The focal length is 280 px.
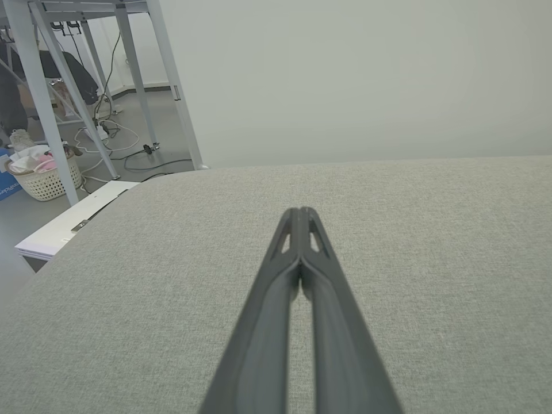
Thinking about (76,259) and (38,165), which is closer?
(76,259)

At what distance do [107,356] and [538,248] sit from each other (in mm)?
401

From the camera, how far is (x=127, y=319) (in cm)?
26.0

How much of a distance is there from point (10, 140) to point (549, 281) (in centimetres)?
245.3

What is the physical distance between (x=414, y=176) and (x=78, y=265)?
451 millimetres

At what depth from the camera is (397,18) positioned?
0.51 m

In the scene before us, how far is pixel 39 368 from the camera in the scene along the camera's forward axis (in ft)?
0.77

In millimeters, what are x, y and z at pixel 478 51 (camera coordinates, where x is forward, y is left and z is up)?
(511, -398, 307)

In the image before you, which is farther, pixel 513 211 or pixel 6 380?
pixel 513 211

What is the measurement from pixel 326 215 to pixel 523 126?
1.886 ft

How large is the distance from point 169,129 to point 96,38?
1.42m

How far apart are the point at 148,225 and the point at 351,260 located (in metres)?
0.27

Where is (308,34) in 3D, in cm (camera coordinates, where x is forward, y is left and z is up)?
(55.1, -6.6, 35.1)

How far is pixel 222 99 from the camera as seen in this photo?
2.186 feet

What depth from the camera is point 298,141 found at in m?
0.69

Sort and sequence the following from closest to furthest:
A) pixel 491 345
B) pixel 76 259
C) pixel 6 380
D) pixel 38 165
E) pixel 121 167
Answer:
pixel 491 345 < pixel 6 380 < pixel 76 259 < pixel 38 165 < pixel 121 167

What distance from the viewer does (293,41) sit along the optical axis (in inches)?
22.21

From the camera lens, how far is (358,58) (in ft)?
1.84

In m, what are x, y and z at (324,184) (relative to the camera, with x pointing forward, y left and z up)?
(0.400, -0.071, 0.033)

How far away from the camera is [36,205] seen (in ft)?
4.29

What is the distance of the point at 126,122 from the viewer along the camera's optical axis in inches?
85.90

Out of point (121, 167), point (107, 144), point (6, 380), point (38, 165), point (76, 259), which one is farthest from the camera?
point (107, 144)

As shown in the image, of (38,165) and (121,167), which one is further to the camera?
(121,167)
